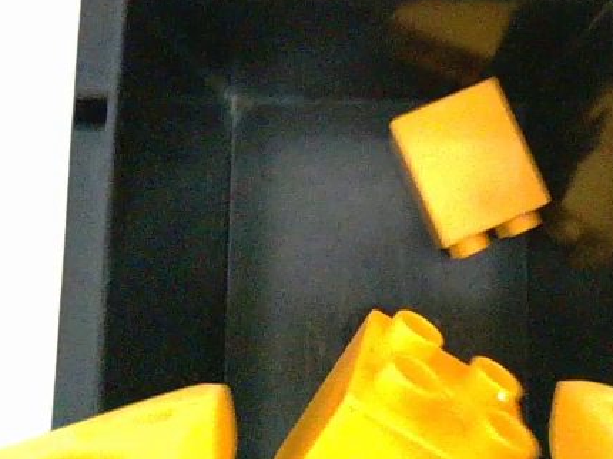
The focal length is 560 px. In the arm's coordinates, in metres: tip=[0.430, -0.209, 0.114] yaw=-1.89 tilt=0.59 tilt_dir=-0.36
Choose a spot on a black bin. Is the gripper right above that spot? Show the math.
Black bin: at (153, 214)
Going straight down, the gripper lands at: (391, 413)
Offset right in the image ≈ -0.055 m
Offset up in the image ≈ 0.038 m
Image right, in the arm's axes = (cos(yaw), sin(yaw)) = (cos(-1.89), sin(-1.89)) = (-0.314, -0.949)
Image up, in the arm's axes = (-sin(yaw), cos(yaw)) = (0.949, -0.314)
Move = offset right * image right + offset up * image up = -0.055 * (-0.314, -0.949) + 0.038 * (0.949, -0.314) = (0.053, 0.040) m
New position = tip + move = (0.430, -0.209) + (0.053, 0.040) = (0.483, -0.169) m
Distance to move = sqrt(0.053^2 + 0.040^2) = 0.066 m
Lined up (within 0.02 m)? 0.066 >= 0.02, so no
